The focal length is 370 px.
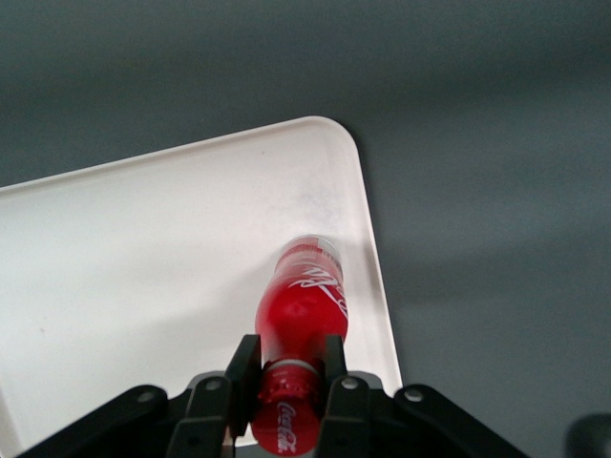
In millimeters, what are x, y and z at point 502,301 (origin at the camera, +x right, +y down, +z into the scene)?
(163, 62, 309)

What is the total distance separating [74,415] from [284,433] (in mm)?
321

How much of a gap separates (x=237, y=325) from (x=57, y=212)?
18.1cm

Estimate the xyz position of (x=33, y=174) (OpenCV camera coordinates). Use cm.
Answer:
(-23.3, -4.7, 30.7)

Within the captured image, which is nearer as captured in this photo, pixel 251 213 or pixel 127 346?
pixel 251 213

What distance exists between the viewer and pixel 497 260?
0.996 feet

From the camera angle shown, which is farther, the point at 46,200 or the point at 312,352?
the point at 46,200

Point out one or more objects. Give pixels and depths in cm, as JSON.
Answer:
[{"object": "bottle", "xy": [301, 314], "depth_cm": 17.5}]

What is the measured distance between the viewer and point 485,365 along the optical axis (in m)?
0.319

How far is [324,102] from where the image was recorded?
0.947ft

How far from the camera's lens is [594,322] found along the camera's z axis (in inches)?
12.16

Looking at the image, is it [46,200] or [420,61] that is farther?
[46,200]

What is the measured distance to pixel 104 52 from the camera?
28.9 cm

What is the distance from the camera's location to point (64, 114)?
29.8 centimetres

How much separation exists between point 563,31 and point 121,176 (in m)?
0.363

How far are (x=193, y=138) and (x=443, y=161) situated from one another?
0.202 meters

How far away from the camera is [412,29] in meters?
0.278

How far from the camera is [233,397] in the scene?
109 millimetres
